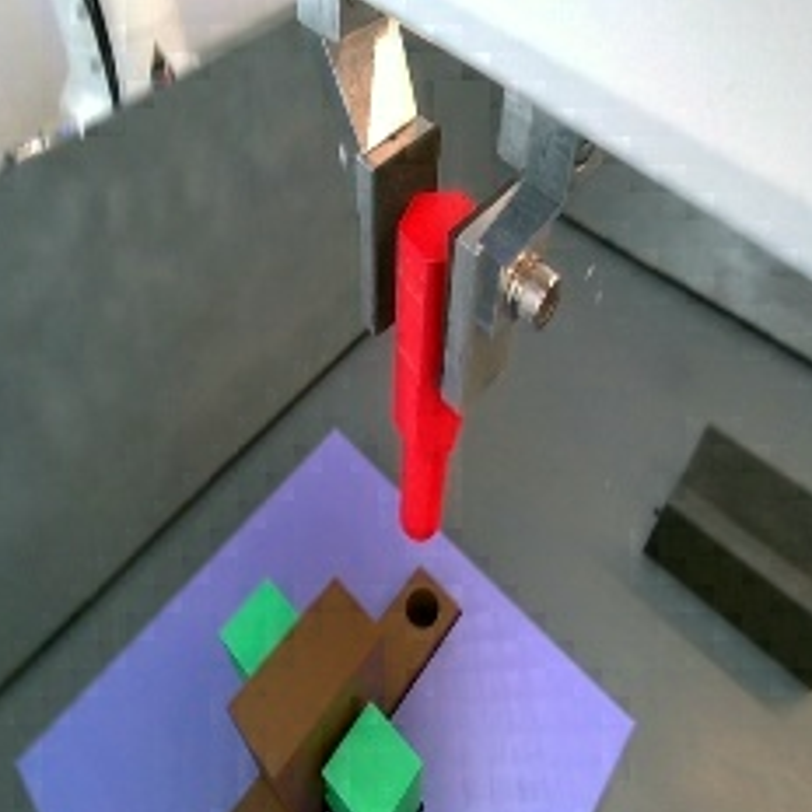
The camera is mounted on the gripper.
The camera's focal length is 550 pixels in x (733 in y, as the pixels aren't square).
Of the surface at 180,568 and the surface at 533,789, the surface at 180,568 is lower.
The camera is 34.7 centimeters above the table.
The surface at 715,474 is 2.0 centimeters above the table.
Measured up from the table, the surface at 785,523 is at 2.1 centimeters.
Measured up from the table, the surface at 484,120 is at 5.9 centimeters.
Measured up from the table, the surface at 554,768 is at 5.4 centimeters.
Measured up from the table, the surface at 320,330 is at 2.4 centimeters.
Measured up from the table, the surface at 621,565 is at 0.0 centimeters.
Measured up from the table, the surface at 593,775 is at 5.4 centimeters.
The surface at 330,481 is 5.4 centimeters above the table.
